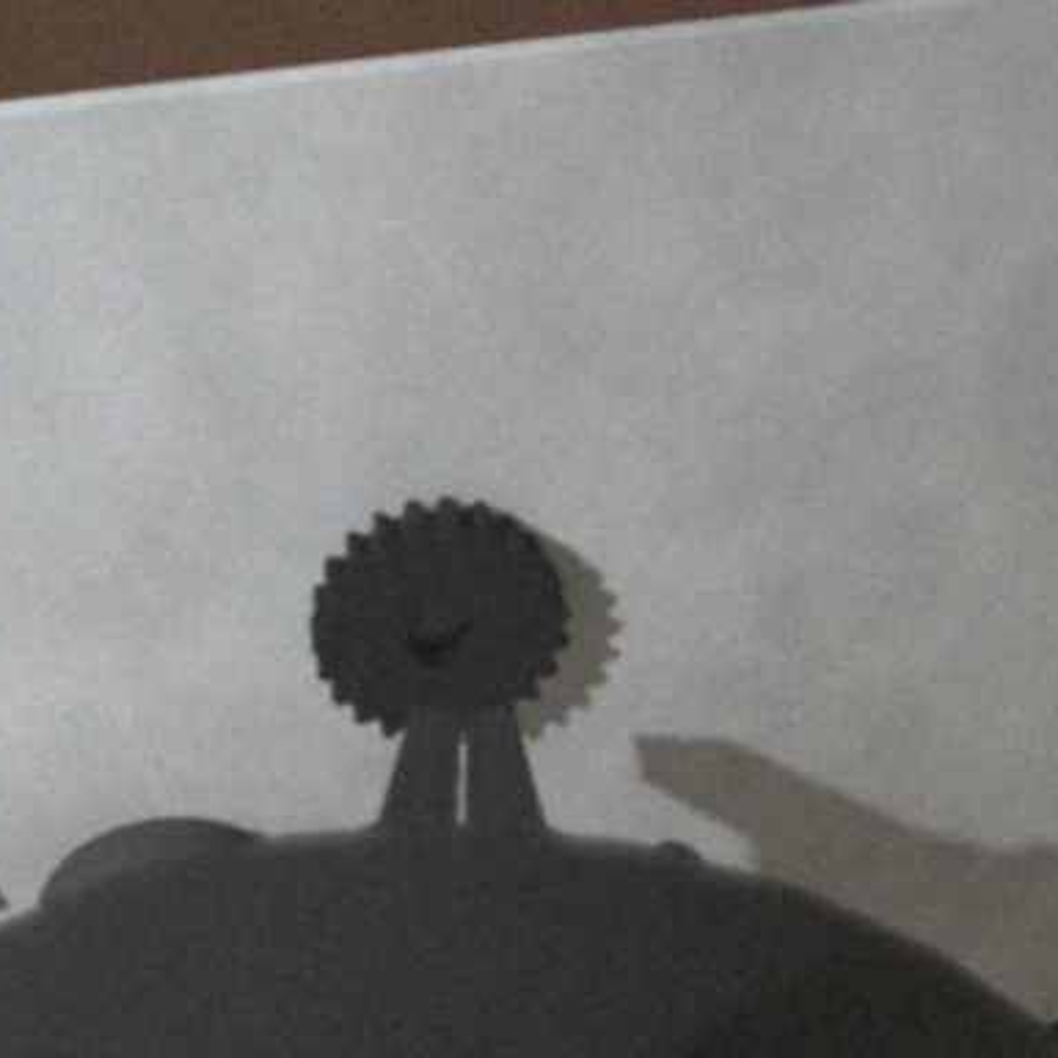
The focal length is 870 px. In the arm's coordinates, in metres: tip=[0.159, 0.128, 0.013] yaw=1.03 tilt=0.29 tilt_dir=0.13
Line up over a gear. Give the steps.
Gear: pixel (422, 579)
Spot straight below the gripper: (428, 609)
Error right in the picture ≈ -0.002 m
Error up in the picture ≈ 0.011 m
Picture right, in the arm's axes = (cos(yaw), sin(yaw)) = (cos(1.03), sin(1.03)) = (0.515, 0.857)
Picture up, in the arm's axes = (-sin(yaw), cos(yaw)) = (-0.857, 0.515)
Move = error right · picture right + error up · picture up = -0.002 · (0.515, 0.857) + 0.011 · (-0.857, 0.515) = (-0.010, 0.004) m
New position = tip + move = (0.159, 0.128) + (-0.010, 0.004) = (0.149, 0.132) m
Length of the move = √((-0.010)² + 0.004²) = 0.011 m
Lined up to begin with (within 0.02 m)? 0.011 < 0.02, so yes
